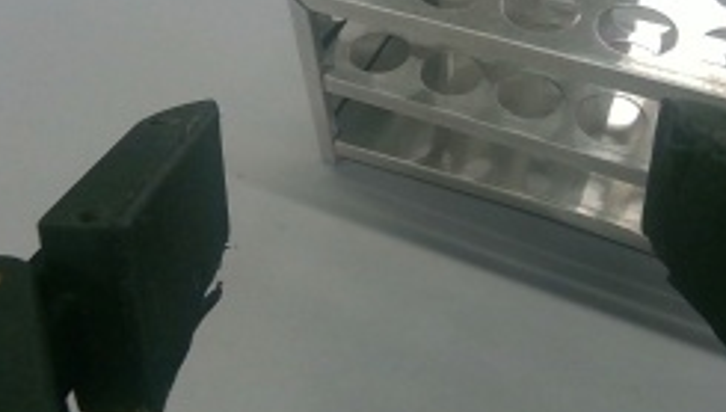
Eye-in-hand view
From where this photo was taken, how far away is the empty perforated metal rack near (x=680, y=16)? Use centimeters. 15 centimeters or so.
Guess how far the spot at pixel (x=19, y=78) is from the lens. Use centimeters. Approximately 26 centimeters.
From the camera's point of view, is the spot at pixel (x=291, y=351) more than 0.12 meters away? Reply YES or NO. YES
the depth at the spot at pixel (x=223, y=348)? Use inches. That's 7 inches.
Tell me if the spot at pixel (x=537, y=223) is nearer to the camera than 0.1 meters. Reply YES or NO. NO
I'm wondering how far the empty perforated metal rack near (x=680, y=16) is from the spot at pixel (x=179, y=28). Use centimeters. The distance is about 20 centimeters.
